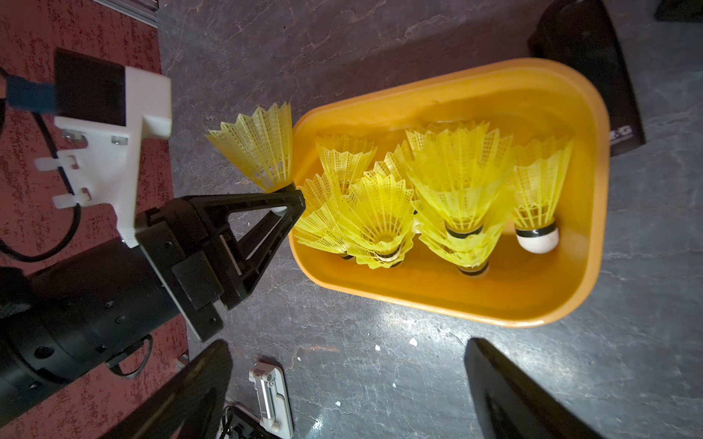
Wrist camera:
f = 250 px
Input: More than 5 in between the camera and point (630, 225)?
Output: Yes
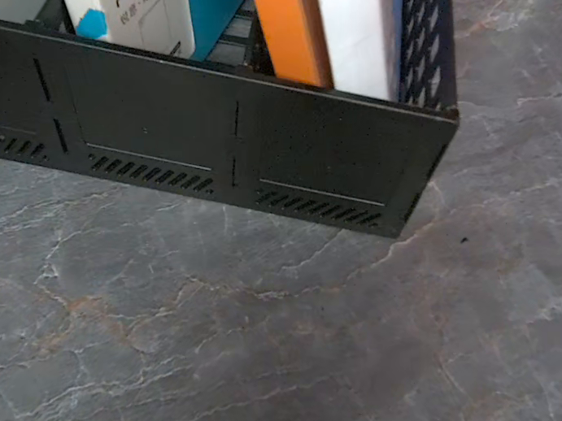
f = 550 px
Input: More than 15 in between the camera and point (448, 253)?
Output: No
